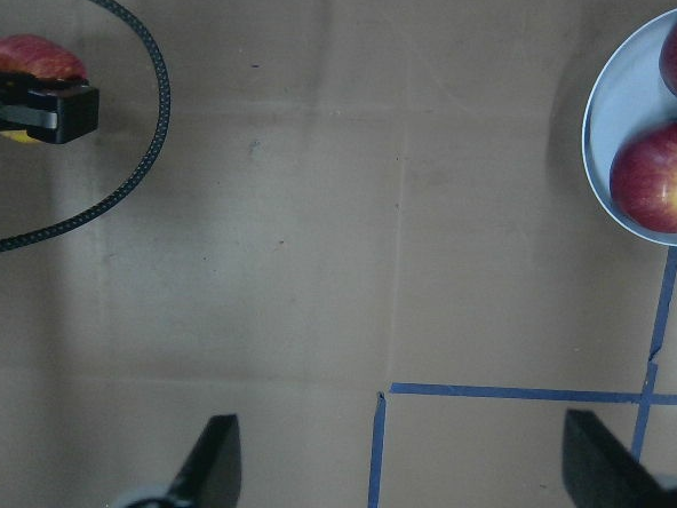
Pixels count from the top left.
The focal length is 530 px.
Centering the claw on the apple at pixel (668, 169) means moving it eight inches right and three inches up.
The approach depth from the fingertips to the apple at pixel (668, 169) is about eight inches.
